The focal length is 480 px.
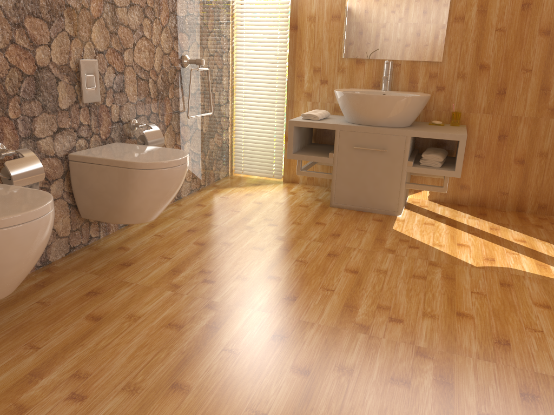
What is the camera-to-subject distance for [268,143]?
3.88m

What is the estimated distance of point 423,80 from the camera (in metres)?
3.35

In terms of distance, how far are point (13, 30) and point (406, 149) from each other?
86.8 inches

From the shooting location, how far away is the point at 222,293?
2067mm

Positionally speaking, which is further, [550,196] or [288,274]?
[550,196]

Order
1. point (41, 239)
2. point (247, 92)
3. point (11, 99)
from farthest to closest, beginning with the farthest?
point (247, 92), point (11, 99), point (41, 239)

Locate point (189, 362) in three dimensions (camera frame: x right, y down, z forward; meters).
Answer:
(-0.29, 0.52, 1.60)

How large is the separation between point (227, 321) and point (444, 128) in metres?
2.07

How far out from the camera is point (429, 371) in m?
1.60

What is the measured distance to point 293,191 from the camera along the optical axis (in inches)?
144

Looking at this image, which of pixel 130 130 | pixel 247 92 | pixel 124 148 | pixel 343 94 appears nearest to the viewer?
pixel 124 148

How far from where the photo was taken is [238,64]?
149 inches

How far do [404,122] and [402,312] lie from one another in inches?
59.6

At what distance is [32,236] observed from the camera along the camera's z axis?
1.49 m

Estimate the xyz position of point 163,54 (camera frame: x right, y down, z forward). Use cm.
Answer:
(-68, -92, 288)

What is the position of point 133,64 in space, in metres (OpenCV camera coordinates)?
(-0.78, -0.79, 2.62)

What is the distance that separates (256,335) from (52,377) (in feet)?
2.25

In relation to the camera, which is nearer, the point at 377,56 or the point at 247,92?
the point at 377,56

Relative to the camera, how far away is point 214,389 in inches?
58.2

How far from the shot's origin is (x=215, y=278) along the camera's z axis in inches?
86.9

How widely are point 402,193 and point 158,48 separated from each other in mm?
1757

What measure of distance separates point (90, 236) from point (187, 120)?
1.12 metres

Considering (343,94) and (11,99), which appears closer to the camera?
(11,99)
